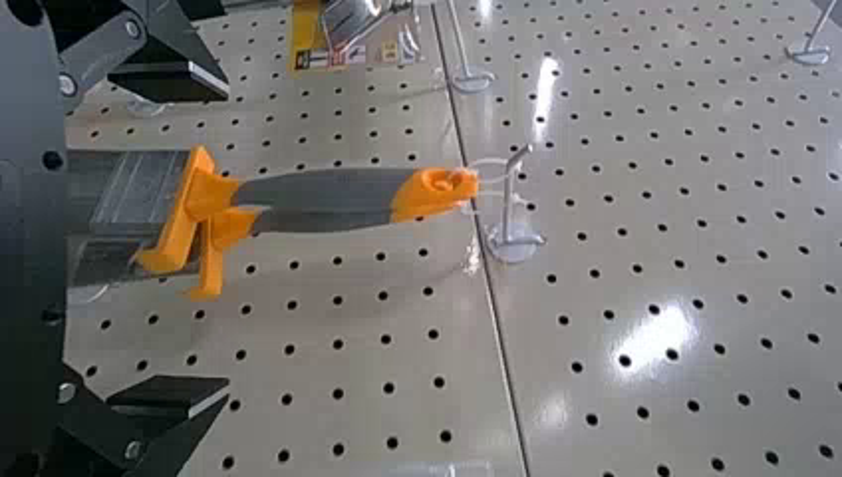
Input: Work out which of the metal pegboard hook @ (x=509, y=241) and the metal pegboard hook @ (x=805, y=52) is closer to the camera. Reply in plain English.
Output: Closer: the metal pegboard hook @ (x=509, y=241)
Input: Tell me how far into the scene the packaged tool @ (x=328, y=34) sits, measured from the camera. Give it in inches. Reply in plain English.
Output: About 11.3 in.
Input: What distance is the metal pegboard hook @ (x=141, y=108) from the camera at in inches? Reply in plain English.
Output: I'd estimate 14.7 in.
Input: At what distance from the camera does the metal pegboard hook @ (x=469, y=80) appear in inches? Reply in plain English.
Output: Its depth is about 15.3 in.
